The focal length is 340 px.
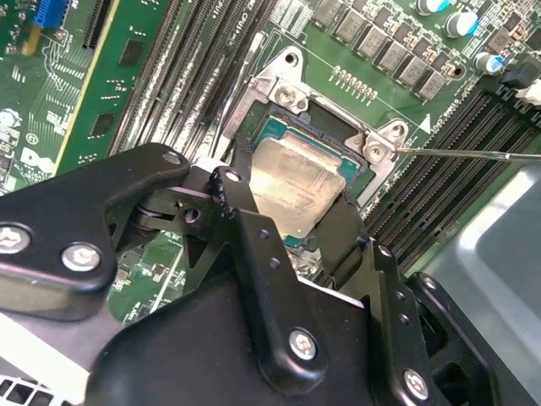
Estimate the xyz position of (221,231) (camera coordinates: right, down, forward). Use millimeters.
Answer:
(-13, 8, 94)

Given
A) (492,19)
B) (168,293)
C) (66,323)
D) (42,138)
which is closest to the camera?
(66,323)

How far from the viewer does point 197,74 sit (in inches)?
5.34

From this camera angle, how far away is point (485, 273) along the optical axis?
0.151m

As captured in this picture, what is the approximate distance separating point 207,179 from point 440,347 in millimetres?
89

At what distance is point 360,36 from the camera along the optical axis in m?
0.129

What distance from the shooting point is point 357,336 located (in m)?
0.081

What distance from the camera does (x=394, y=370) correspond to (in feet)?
0.219

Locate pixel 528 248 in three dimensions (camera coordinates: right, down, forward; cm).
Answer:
(11.0, 2.0, 14.1)

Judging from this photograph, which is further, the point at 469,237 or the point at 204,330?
the point at 469,237

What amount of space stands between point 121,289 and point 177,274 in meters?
0.035

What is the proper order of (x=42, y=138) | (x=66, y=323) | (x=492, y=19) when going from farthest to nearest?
(x=42, y=138), (x=492, y=19), (x=66, y=323)

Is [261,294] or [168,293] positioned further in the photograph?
[168,293]

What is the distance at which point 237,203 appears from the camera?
9.8 cm

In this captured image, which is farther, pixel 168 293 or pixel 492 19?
pixel 168 293

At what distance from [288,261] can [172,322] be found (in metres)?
0.031

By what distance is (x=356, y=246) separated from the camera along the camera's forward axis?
124 mm

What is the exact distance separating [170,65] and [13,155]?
87 millimetres

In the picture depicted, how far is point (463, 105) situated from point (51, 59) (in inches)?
6.82

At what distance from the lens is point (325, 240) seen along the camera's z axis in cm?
14.4

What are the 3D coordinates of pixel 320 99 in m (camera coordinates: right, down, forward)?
(0.021, -0.042, 0.138)

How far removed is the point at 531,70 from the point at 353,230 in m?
0.087

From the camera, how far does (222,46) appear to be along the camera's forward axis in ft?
0.431
